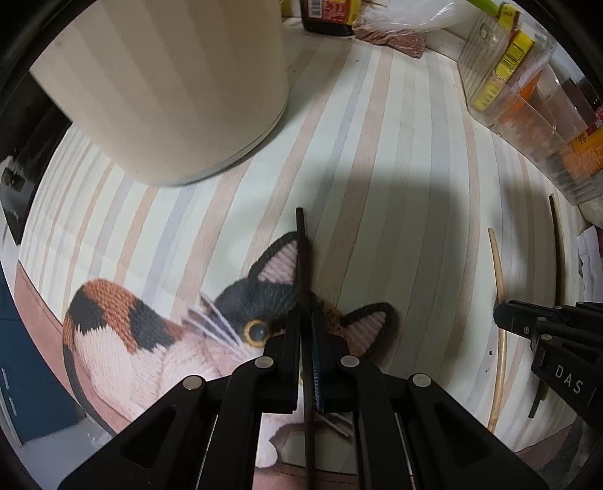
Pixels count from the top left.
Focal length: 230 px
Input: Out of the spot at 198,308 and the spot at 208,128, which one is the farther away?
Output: The spot at 198,308
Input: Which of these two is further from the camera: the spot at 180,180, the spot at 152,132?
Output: The spot at 180,180
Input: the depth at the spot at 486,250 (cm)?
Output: Approx. 13.6 cm
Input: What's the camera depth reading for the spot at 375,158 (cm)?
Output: Approx. 14.9 cm
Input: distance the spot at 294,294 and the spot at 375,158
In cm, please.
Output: Approx. 10.8 cm
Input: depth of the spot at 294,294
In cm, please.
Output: Approx. 13.2 cm
